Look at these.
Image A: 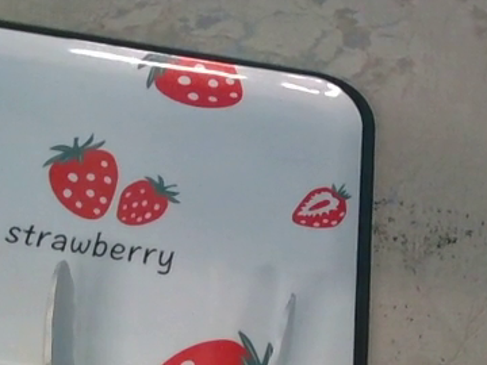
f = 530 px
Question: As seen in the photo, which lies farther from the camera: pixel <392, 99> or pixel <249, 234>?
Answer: Pixel <392, 99>

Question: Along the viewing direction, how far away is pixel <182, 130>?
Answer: Approximately 38.9 centimetres

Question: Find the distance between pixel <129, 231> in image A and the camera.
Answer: Approximately 34.9 centimetres

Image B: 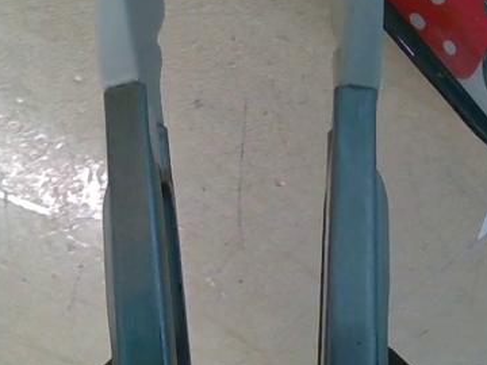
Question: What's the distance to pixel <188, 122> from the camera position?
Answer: Approximately 18.6 centimetres

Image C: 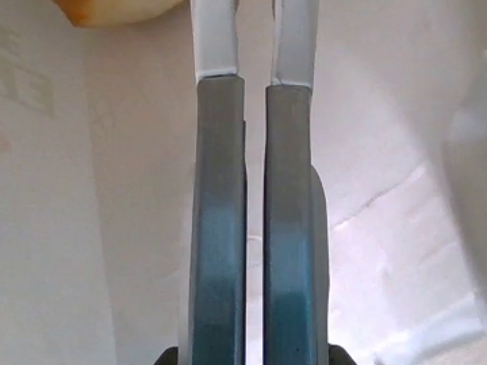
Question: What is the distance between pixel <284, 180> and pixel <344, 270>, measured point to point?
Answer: Approximately 15.8 centimetres

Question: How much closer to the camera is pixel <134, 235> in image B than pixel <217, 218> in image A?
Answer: 28.2 centimetres

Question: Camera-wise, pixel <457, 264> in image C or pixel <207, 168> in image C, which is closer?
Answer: Pixel <207, 168> in image C

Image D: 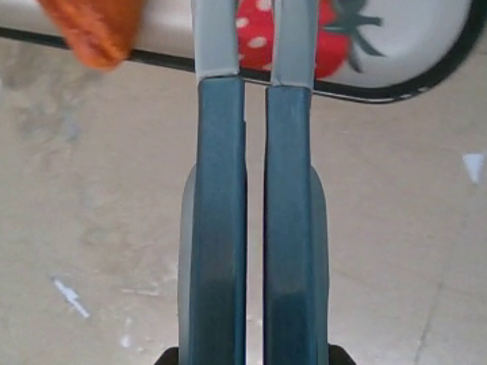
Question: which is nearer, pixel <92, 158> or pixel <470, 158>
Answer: Pixel <470, 158>

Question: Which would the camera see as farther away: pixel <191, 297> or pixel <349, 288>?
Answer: Pixel <349, 288>

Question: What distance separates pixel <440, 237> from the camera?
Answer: Approximately 24.8 centimetres

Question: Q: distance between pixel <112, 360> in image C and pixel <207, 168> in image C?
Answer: Approximately 23.7 centimetres

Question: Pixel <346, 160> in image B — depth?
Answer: Approximately 8.0 centimetres

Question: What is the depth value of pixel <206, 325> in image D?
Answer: Approximately 7.7 centimetres

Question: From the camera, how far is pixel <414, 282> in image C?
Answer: Approximately 21.3 centimetres

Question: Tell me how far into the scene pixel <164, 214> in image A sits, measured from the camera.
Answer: Approximately 35.7 centimetres

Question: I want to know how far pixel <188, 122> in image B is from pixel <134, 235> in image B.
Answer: Approximately 11.3 centimetres

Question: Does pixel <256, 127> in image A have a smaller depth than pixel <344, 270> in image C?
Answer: No

